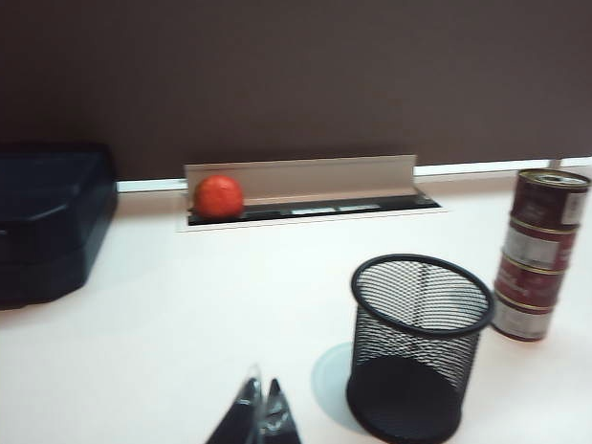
How far is the spot at pixel (270, 18) away from the orange ball at pixel (220, 195)?
Answer:
Around 255 mm
Quick one: depth of the spot at pixel (183, 338)?
Answer:
Around 378 mm
Estimate how far the spot at pixel (296, 238) lies from the spot at pixel (430, 395) in the physical scene.
Answer:
Around 301 mm
Could you check which is nearer to the camera, the orange ball at pixel (220, 195) or the spot at pixel (430, 395)?
Answer:
The spot at pixel (430, 395)
Between the spot at pixel (394, 339) and the spot at pixel (38, 416), which is at greater depth?
Answer:
The spot at pixel (38, 416)
Could you estimate how far the spot at pixel (424, 46) is from the camera?
Answer:
Around 664 mm
Find the depth of the spot at pixel (270, 18).
Answer:
Around 605 mm
